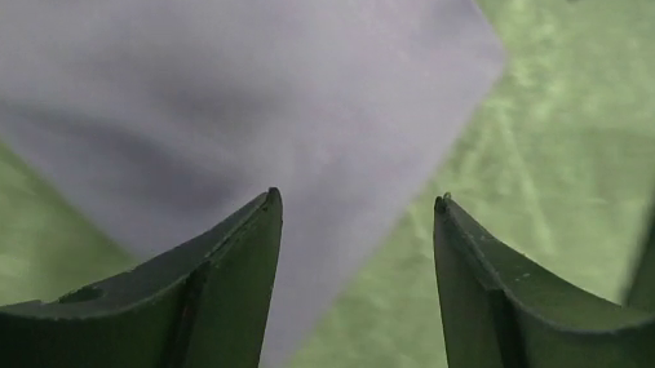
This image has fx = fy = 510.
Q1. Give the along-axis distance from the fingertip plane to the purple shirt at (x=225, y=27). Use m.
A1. 0.12

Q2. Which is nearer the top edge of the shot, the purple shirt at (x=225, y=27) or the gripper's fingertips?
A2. The purple shirt at (x=225, y=27).

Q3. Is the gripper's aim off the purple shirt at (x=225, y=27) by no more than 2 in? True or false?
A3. False.

